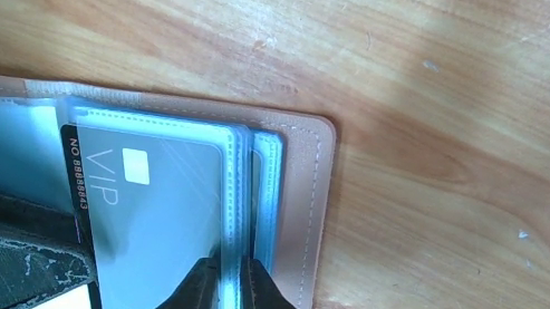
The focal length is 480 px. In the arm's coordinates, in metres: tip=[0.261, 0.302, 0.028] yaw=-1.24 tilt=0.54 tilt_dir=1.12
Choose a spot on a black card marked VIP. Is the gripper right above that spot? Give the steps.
Black card marked VIP: pixel (150, 214)
Going straight down, the gripper lands at: (227, 245)
Offset right in the image ≈ -0.020 m
Offset up in the image ≈ 0.014 m
Image right, in the arm's axes = (cos(yaw), sin(yaw)) = (cos(-1.24), sin(-1.24)) = (0.325, -0.946)
Image up, in the arm's axes = (-sin(yaw), cos(yaw)) = (0.946, 0.325)
Move = offset right · image right + offset up · image up = -0.020 · (0.325, -0.946) + 0.014 · (0.946, 0.325) = (0.007, 0.023) m
Goal = tip + move = (0.261, 0.302) + (0.007, 0.023) = (0.268, 0.325) m
Distance to move = √(0.007² + 0.023²) = 0.024 m
Lined up (within 0.02 m)? 0.024 ≥ 0.02, so no
